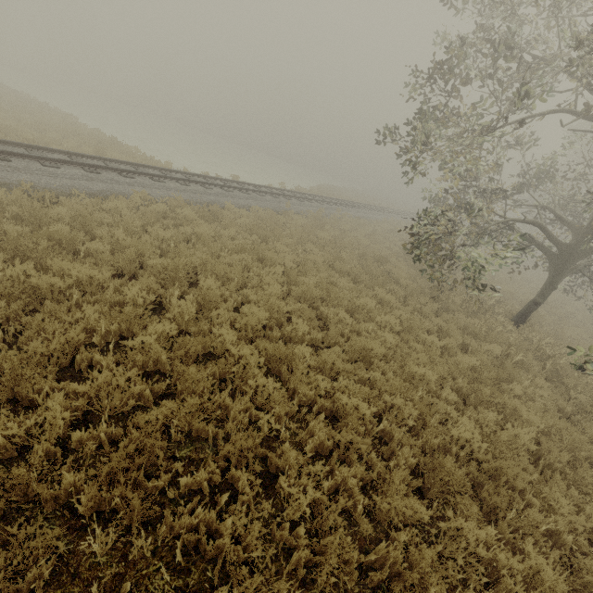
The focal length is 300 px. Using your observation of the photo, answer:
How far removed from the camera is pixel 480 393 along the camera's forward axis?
20.3ft

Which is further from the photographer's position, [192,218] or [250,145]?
[250,145]

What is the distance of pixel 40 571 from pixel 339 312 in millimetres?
6618

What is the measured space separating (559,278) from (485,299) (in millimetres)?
2934

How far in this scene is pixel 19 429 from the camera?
3055 millimetres

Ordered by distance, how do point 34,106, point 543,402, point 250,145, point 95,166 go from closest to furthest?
1. point 543,402
2. point 95,166
3. point 34,106
4. point 250,145

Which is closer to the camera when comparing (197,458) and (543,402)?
(197,458)

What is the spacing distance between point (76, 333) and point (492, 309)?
13482 mm

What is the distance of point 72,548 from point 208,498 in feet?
4.05

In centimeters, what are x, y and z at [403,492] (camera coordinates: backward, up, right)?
(-347, -230, 125)

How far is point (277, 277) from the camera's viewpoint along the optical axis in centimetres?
834

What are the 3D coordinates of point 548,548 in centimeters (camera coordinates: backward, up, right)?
(-398, -338, 339)

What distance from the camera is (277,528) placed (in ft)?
10.8

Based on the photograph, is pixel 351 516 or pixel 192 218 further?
pixel 192 218

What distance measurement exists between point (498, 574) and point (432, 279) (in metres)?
8.41

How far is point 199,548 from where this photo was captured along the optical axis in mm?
3000

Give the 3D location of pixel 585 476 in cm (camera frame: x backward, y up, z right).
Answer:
(-516, -314, 502)

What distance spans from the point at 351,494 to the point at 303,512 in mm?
707

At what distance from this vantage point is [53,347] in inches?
154

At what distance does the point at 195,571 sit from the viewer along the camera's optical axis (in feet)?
9.38

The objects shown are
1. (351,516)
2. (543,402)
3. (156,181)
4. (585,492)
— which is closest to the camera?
(351,516)

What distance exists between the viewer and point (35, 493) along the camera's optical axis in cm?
280
